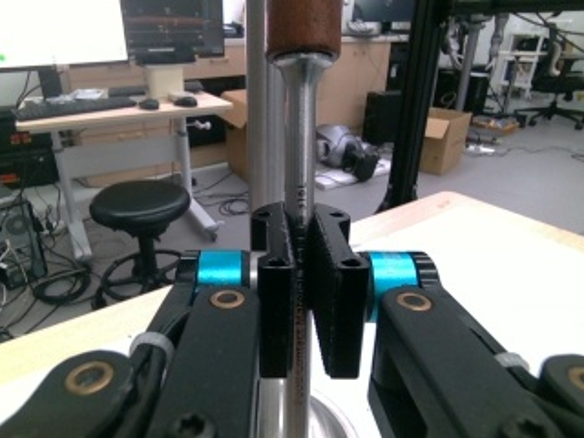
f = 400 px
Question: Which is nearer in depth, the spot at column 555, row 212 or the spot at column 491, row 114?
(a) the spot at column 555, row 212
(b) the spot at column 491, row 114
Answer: (a) the spot at column 555, row 212

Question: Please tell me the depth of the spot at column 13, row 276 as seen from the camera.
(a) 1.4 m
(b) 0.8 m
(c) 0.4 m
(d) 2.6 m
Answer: (a) 1.4 m

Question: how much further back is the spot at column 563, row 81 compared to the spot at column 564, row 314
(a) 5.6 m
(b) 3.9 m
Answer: (b) 3.9 m

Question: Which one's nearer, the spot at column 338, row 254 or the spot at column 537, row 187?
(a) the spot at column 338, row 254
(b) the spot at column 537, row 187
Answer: (a) the spot at column 338, row 254

